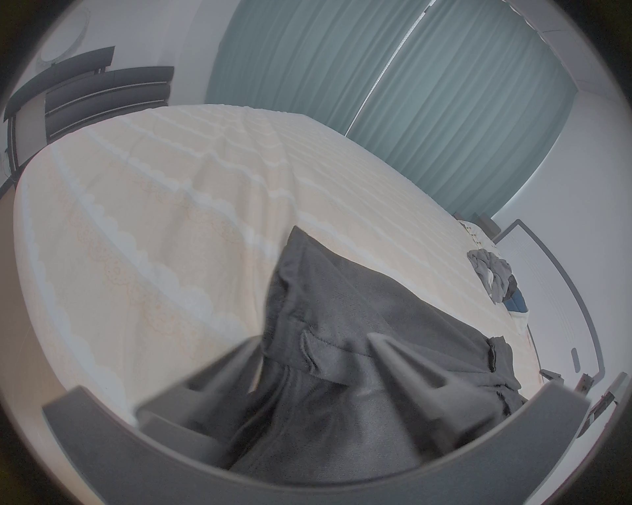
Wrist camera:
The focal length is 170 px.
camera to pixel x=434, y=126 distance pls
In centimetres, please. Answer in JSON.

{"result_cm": 101.5}

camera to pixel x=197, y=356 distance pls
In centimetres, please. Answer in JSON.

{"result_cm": 7.4}

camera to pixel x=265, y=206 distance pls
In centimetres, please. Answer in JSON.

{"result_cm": 18.1}

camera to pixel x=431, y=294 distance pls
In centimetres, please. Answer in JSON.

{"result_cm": 23.3}

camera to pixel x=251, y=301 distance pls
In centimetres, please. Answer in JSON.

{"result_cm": 11.2}

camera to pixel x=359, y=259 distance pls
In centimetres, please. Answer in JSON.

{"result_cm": 20.3}

